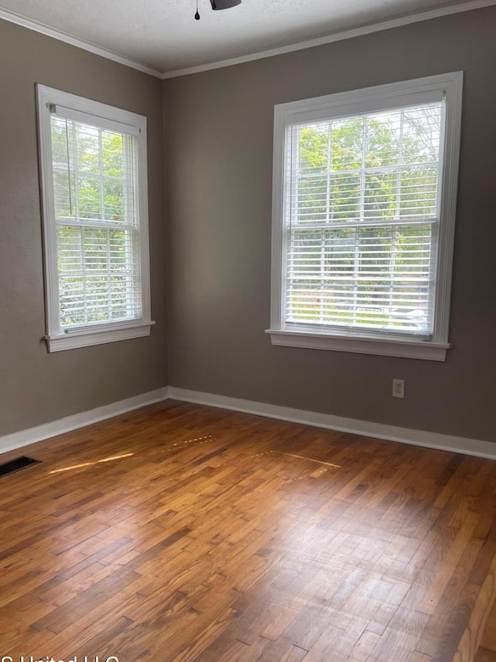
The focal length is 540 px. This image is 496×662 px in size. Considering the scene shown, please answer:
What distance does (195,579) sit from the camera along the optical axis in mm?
2091

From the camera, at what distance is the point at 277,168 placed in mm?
3931

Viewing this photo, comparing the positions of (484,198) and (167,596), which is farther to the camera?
(484,198)

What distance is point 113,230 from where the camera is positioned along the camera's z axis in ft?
13.4

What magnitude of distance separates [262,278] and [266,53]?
5.29 ft

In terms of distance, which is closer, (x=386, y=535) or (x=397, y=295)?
(x=386, y=535)

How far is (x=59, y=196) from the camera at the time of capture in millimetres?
3634

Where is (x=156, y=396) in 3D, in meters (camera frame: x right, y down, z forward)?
(-0.79, 0.57, 4.65)

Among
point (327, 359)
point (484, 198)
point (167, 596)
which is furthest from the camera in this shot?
point (327, 359)

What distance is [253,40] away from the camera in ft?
12.3

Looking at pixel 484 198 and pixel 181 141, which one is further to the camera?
pixel 181 141

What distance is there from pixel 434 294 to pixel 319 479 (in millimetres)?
1373

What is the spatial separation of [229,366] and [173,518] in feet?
6.27

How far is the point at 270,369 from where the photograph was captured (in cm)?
417

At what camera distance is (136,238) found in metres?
4.31

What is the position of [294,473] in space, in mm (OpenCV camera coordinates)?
(271, 826, 3127)

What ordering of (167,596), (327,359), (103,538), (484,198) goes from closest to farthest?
(167,596) < (103,538) < (484,198) < (327,359)

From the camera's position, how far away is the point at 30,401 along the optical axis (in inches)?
141

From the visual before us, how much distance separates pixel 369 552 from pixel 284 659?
0.76 meters

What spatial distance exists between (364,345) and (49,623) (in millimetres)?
2548

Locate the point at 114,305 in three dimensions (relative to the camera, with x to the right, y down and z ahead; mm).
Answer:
(-1036, -199, 4150)

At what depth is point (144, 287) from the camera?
14.4ft

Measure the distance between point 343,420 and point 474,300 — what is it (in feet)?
3.98
